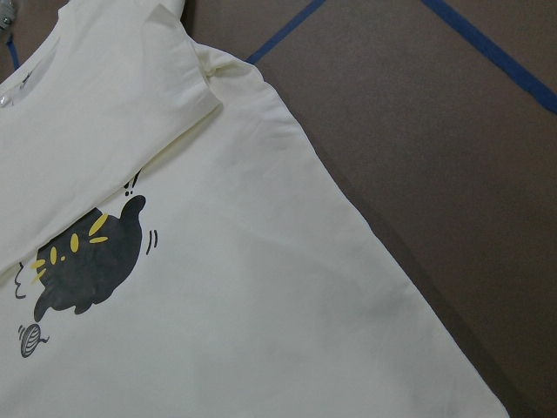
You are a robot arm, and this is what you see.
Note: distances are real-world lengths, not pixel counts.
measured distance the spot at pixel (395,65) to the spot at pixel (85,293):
12.8 inches.
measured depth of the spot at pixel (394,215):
10.3 inches.
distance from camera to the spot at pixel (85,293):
14.3 inches.
